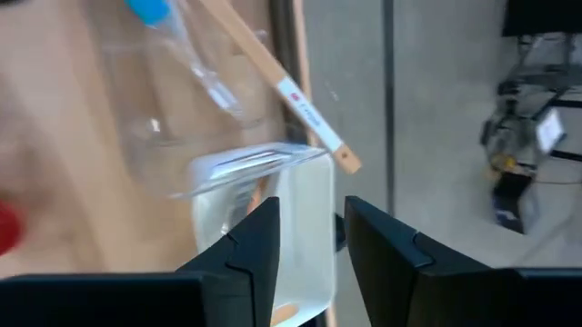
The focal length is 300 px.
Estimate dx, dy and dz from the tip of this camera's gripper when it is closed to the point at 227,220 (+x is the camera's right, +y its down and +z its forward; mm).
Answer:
(-75, 43, 198)

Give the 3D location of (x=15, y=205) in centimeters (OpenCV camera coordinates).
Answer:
(-22.2, 3.6, 23.7)

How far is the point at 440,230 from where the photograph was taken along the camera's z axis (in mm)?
2290

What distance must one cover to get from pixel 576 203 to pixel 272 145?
16.528 ft

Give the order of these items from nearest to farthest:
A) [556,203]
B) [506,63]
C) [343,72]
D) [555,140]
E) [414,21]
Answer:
[343,72], [414,21], [506,63], [555,140], [556,203]

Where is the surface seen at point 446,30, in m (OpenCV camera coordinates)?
(0.966, -0.802, 1.801)

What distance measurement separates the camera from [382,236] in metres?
0.08

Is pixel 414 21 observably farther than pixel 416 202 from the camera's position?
No

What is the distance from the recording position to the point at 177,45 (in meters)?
0.27

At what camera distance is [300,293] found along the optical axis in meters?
0.36

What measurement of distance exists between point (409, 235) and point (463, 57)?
229.4 cm

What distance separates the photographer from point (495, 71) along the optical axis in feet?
7.13

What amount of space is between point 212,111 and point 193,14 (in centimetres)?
9.0

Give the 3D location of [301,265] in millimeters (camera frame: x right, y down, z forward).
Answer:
(15, 136, 383)

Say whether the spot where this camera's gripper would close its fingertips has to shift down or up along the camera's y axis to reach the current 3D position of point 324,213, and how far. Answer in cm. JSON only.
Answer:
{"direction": "down", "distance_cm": 3.8}

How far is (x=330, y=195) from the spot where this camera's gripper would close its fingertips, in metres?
0.20

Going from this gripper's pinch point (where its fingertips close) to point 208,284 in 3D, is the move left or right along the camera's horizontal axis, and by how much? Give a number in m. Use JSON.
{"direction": "left", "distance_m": 0.020}

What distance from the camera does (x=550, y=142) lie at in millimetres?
2562

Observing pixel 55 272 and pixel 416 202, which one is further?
pixel 416 202

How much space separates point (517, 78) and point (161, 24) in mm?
2796

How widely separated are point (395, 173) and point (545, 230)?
2.88 meters

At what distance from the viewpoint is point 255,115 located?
1.073 feet

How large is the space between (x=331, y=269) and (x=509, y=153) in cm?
285.8

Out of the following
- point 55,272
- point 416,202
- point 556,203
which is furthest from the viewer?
point 556,203

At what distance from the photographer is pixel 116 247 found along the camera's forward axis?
285mm

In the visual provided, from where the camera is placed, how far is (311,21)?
4.320ft

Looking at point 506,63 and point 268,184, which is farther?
point 506,63
